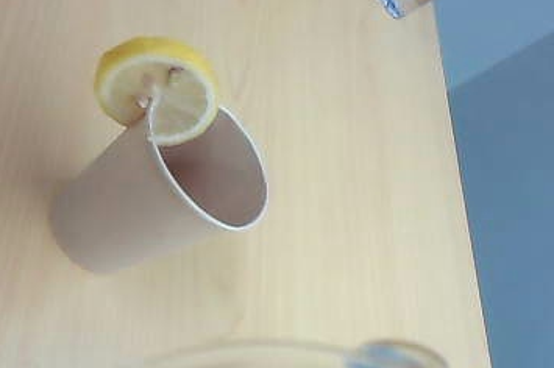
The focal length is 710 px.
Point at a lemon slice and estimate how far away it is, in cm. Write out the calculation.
Position in the image: (152, 75)
Opposite edges: (95, 91), (216, 91)
Apparent size = 216 - 95 = 121 px
Actual size ≈ 5.2 cm
Depth = focal length × actual size / apparent size = 710 × 5.2 / 121 = 30.5 cm
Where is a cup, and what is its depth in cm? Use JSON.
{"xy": [144, 200], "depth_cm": 32.7}
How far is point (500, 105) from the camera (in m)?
2.40
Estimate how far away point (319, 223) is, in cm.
57.9
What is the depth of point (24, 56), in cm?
39.2
